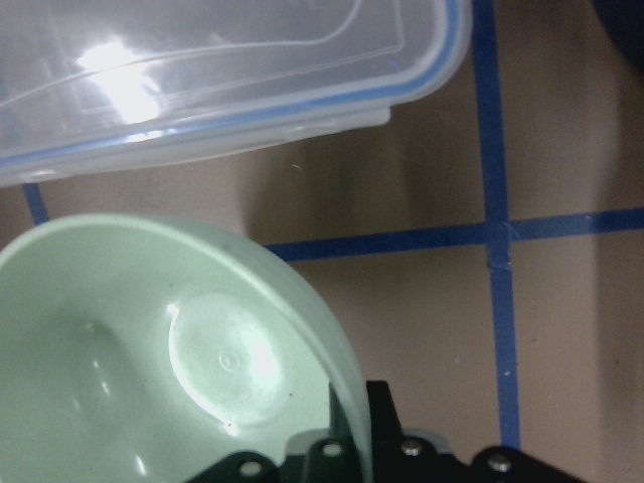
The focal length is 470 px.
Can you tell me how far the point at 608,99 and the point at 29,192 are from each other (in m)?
0.288

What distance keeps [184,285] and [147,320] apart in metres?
0.025

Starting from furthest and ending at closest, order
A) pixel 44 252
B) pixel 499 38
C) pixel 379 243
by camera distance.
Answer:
pixel 379 243, pixel 499 38, pixel 44 252

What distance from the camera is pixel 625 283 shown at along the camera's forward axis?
212 mm

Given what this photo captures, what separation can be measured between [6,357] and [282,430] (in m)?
0.108

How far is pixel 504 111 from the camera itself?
0.201 meters

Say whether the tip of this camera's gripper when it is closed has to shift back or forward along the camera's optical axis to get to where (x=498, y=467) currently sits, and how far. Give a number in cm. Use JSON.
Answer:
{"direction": "back", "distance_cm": 5.7}

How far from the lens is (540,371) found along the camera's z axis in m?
0.232

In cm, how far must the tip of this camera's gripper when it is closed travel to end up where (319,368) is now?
2.6

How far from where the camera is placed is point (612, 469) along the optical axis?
240mm

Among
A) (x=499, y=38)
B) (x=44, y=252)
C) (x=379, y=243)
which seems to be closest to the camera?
(x=44, y=252)

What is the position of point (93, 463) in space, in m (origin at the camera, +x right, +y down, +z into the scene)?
(-0.090, 0.086, 0.181)

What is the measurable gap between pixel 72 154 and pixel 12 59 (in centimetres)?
12.3

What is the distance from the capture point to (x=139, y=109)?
23.2 centimetres

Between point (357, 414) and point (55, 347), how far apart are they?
5.08 inches

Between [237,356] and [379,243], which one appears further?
[379,243]

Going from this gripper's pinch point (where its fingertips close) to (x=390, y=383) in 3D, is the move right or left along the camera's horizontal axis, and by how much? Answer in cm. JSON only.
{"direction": "right", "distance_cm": 2.4}

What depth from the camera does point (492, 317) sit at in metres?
0.228

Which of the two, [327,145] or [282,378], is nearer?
[282,378]

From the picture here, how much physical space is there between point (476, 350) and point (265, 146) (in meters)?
0.145

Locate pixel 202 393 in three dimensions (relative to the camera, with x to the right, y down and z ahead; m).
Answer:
(-0.053, 0.067, 0.207)

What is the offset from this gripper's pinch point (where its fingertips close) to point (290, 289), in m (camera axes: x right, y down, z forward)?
(-0.022, -0.044, -0.019)

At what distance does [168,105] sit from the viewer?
228 mm

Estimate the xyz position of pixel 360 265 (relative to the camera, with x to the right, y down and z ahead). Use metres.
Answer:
(0.019, 0.011, 0.232)

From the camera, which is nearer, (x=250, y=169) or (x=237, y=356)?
(x=237, y=356)

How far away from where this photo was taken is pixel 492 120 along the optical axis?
20.3cm

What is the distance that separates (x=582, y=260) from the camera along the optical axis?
213mm
